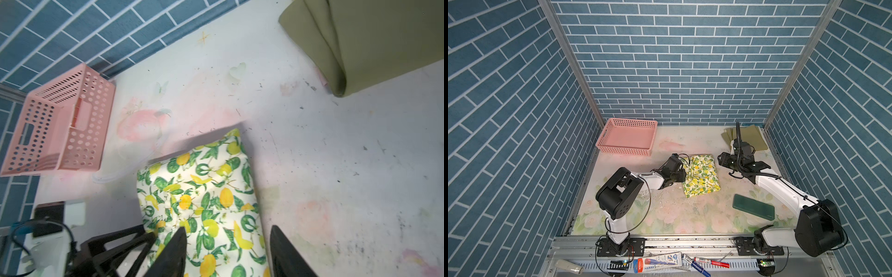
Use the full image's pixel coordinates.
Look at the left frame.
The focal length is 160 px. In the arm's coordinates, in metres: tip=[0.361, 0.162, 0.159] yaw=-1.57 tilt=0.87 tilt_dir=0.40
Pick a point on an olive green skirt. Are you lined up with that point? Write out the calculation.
Olive green skirt: pixel (375, 41)
Going straight down, the gripper lands at: (268, 213)
Gap right in the image ≈ 0.140 m
Gap up in the image ≈ 0.172 m
Image right, in the arm's axes = (cos(yaw), sin(yaw)) = (cos(-1.57), sin(-1.57)) = (0.001, -1.000)
Image up, in the arm's axes = (-sin(yaw), cos(yaw)) = (1.000, 0.001)
Move = gap right × image right + gap up × image up = 0.140 × (0.001, -1.000) + 0.172 × (1.000, 0.001) = (0.172, -0.140) m
Target = tip + move = (0.361, 0.162) + (0.172, -0.140) = (0.533, 0.022) m
Length of the move = √(0.172² + (-0.140)²) = 0.222 m
Lined up (within 0.02 m)? 0.222 ≥ 0.02, so no
